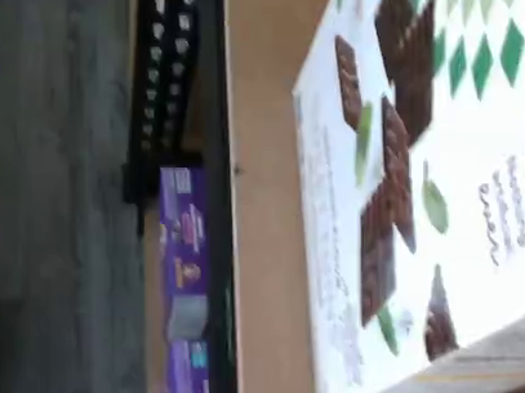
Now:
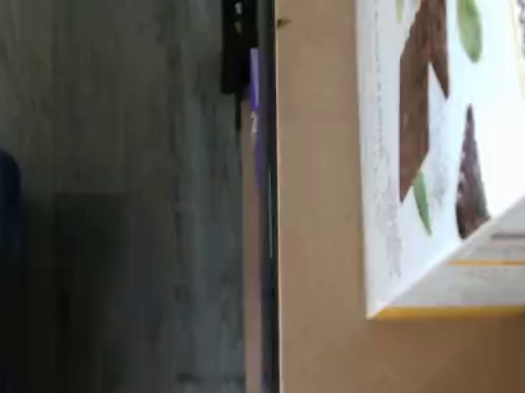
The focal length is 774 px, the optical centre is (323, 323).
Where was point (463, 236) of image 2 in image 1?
[432, 358]
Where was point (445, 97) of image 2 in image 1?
[411, 251]
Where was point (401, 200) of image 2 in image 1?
[363, 325]
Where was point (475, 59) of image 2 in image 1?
[442, 231]
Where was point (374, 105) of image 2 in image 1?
[329, 243]
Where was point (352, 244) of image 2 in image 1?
[304, 356]
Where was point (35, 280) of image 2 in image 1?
out of view
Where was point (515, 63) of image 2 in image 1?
[481, 241]
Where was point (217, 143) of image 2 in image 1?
[118, 249]
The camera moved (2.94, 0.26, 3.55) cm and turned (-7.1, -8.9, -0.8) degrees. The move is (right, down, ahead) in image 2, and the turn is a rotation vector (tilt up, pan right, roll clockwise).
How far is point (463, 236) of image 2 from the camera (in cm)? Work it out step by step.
In image 1: (432, 358)
Lens distortion: small
Without the rotation = (432, 358) rotated by (7.1, 8.9, 0.8) degrees = (559, 264)
Parallax in x = 559 - 463 = 96 px
Pixels from centre = 559 - 323 = 236 px
Depth = (focal length * move right - pixels from centre * move ahead) / parallax = (774 * 2.94 - 236 * 3.55) / 96 = (2275.56 - 837.8) / 96 = 1437.76 / 96 = 15.0 cm
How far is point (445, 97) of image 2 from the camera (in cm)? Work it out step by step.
In image 1: (411, 251)
Lens distortion: small
Without the rotation = (411, 251) rotated by (7.1, 8.9, 0.8) degrees = (541, 151)
Parallax in x = 541 - 445 = 96 px
Pixels from centre = 541 - 323 = 218 px
Depth = (focal length * move right - pixels from centre * move ahead) / parallax = (774 * 2.94 - 218 * 3.55) / 96 = (2275.56 - 773.9) / 96 = 1501.66 / 96 = 15.6 cm
